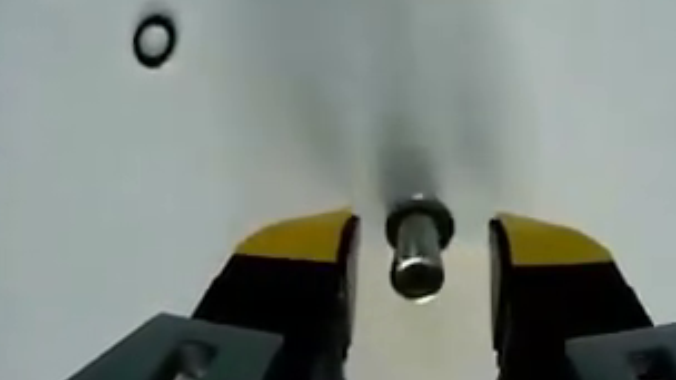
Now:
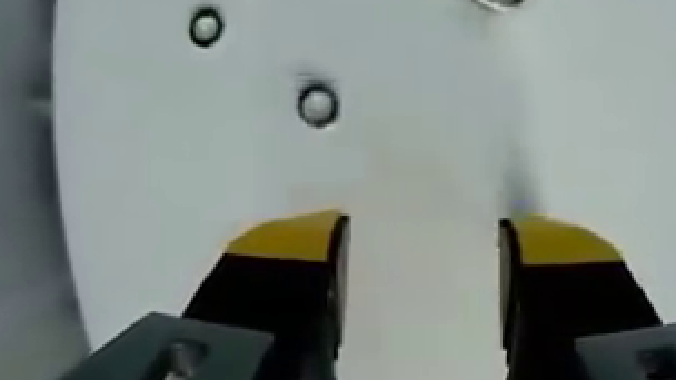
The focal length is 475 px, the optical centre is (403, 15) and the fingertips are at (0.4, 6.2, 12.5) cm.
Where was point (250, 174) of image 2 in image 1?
[97, 126]
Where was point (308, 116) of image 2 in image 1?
[144, 53]
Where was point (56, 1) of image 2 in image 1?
out of view
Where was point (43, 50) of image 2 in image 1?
out of view
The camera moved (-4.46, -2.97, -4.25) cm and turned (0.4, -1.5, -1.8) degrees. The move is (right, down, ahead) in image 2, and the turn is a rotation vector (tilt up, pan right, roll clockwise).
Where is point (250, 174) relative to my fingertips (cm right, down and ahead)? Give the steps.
In image 1: (97, 126)
Lens distortion: too large to triangulate
Depth by eye ≈ 18.4 cm
Right of the camera ≈ -6.4 cm
Down from the camera ≈ 6.7 cm
Offset = (right, down, depth) - fingertips = (-6.4, 6.7, 18.4) - (0.4, 6.2, 12.5) = (-6.8, 0.5, 5.9) cm
Between the fingers? no
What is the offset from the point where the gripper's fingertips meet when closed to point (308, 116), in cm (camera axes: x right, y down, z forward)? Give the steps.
In image 1: (144, 53)
Lens distortion: too large to triangulate
Depth by eye ≈ 19.0 cm
Right of the camera ≈ -3.9 cm
Down from the camera ≈ 4.2 cm
Offset = (right, down, depth) - fingertips = (-3.9, 4.2, 19.0) - (0.4, 6.2, 12.5) = (-4.3, -2.0, 6.5) cm
Between the fingers? no
